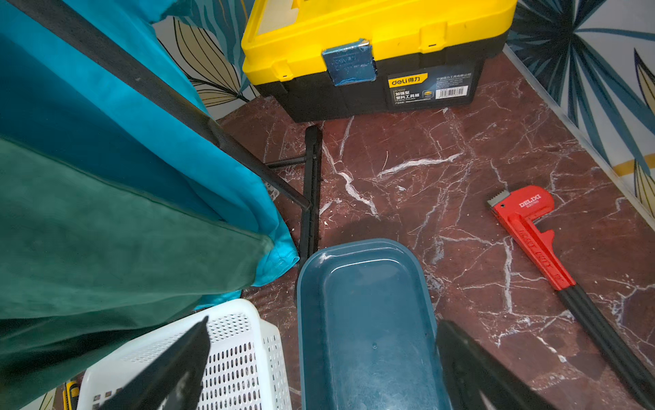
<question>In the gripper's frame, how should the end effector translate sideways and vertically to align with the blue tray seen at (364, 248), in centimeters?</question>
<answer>5.7 centimeters to the right, 10.6 centimeters down</answer>
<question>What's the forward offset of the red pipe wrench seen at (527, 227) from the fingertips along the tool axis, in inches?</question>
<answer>7.0 inches</answer>
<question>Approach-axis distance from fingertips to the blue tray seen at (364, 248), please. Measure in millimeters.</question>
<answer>193 millimeters</answer>
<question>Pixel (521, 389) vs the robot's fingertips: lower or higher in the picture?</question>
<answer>lower</answer>
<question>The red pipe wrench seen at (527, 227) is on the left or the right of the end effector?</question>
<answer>right</answer>
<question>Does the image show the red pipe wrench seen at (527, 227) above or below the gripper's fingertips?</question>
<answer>above</answer>
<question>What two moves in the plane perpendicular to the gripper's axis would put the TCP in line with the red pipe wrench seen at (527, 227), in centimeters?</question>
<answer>25.0 centimeters to the right, 6.3 centimeters down</answer>
